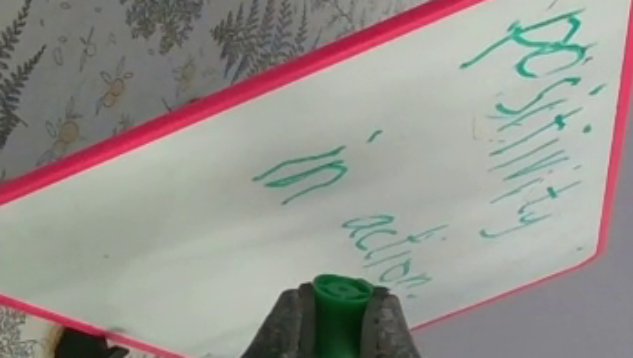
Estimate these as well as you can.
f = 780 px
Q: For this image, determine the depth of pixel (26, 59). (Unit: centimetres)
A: I'd estimate 34.4 centimeters.
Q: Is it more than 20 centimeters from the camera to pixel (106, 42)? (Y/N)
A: Y
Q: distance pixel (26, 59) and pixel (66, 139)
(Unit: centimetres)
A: About 5.3 centimeters apart.
